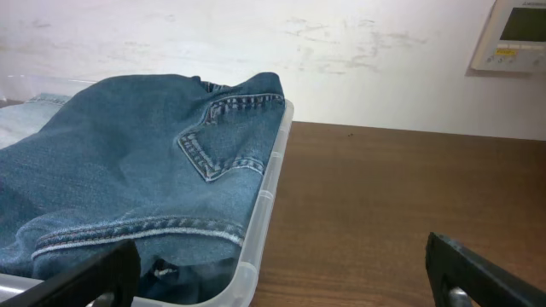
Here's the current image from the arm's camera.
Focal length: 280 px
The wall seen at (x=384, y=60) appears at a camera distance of 54.5 centimeters.
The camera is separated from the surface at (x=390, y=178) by 44.4 centimeters.
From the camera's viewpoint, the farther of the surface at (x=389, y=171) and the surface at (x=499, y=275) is the surface at (x=389, y=171).
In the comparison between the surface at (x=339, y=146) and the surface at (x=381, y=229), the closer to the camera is the surface at (x=381, y=229).
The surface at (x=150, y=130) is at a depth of 26.3 centimeters.
